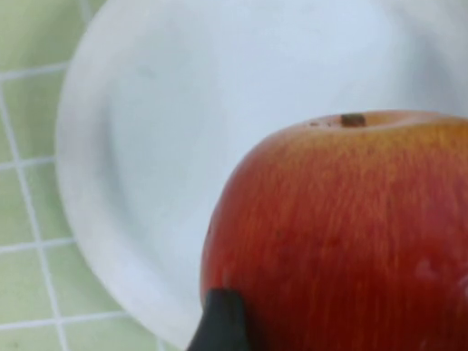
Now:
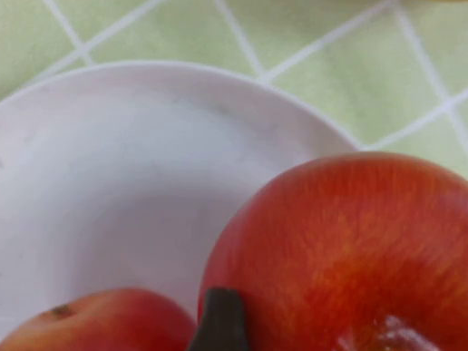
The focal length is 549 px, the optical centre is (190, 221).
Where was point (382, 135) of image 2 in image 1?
out of view
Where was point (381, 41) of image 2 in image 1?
out of view
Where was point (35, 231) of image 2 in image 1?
[203, 49]
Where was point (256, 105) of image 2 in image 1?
[435, 9]
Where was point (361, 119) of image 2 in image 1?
out of view
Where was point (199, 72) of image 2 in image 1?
out of view
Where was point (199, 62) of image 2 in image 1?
out of view
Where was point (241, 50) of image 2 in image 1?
out of view
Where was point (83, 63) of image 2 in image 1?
out of view
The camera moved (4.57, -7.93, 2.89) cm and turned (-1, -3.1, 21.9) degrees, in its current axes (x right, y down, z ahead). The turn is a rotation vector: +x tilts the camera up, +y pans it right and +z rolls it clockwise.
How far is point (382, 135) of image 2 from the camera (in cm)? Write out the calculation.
In image 1: out of view, so can't triangulate
Depth ~ 18.8 cm
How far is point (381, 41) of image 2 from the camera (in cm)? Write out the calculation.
In image 1: out of view, so can't triangulate
Depth ~ 18.0 cm
